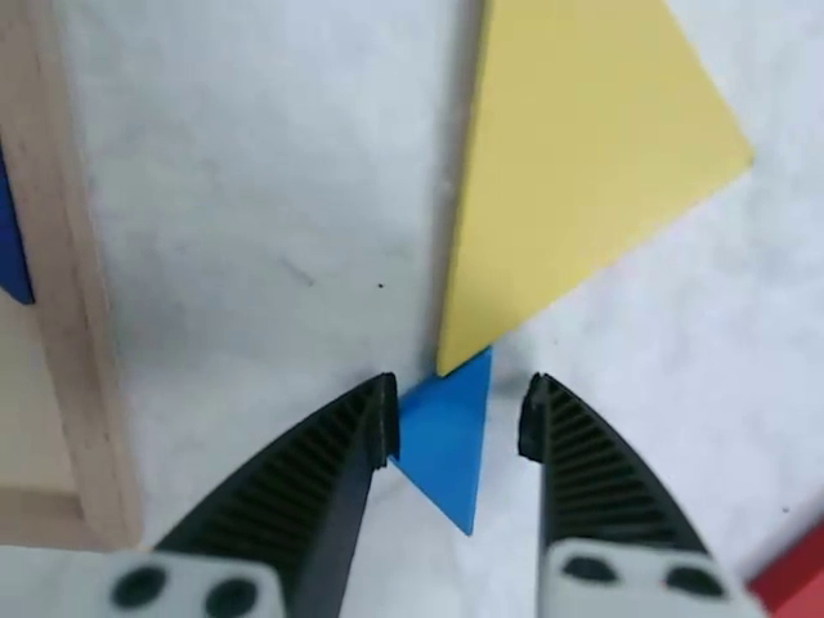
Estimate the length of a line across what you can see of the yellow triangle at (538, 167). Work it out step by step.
Actual size ≈ 3.9 cm
Edges: (476, 75), (604, 265)
Apparent size = √((604 - 476)² + (265 - 75)²) = 229 px
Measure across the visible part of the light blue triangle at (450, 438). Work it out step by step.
Actual size ≈ 1.7 cm
Edges: (400, 432), (483, 442)
Apparent size = √((483 - 400)² + (442 - 432)²) = 84 px
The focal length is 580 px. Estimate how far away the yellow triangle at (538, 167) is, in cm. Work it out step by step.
Depth = focal length · actual size / apparent size = 580 · 3.9 / 229 = 9.9 cm
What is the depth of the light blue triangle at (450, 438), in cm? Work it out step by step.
Depth = focal length · actual size / apparent size = 580 · 1.7 / 84 = 11.7 cm
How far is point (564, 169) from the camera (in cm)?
9.6
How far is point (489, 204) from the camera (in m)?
0.098
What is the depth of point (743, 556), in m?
0.135
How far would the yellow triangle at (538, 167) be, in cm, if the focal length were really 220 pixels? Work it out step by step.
Depth = focal length · actual size / apparent size = 220 · 3.9 / 229 = 3.7 cm
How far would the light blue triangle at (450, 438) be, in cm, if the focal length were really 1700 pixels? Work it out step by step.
Depth = focal length · actual size / apparent size = 1700 · 1.7 / 84 = 34.4 cm
